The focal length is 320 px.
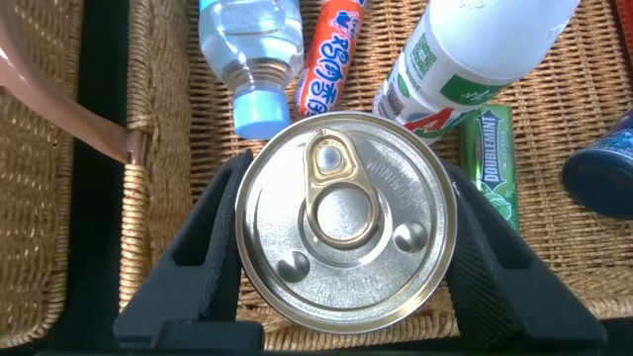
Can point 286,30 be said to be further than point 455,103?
Yes

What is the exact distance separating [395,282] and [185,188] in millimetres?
145

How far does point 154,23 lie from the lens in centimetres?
16.9

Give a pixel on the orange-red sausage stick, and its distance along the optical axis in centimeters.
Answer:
(327, 59), 19.8 centimeters

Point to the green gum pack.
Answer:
(492, 159)

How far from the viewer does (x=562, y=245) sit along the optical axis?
0.209m

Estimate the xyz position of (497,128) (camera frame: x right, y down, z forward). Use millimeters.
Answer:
(116, -33, 201)

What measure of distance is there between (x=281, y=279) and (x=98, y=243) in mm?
167

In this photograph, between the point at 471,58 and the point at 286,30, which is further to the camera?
the point at 286,30

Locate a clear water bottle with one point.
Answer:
[247, 49]

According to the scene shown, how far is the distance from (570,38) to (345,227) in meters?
0.267

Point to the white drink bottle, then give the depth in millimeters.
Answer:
(465, 59), 122 millimeters

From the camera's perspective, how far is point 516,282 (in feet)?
0.258

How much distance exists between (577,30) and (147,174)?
315 mm

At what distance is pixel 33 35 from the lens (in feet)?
0.605

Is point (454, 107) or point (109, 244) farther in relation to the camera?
point (109, 244)

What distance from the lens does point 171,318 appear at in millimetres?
71

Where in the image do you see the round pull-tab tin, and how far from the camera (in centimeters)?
[346, 220], 9.8 centimeters

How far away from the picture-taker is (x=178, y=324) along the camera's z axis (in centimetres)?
6.8

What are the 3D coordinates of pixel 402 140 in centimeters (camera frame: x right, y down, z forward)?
(2.8, -1.3, 10.3)

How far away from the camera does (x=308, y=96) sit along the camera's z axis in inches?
7.66

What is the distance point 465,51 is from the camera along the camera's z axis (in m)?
0.120
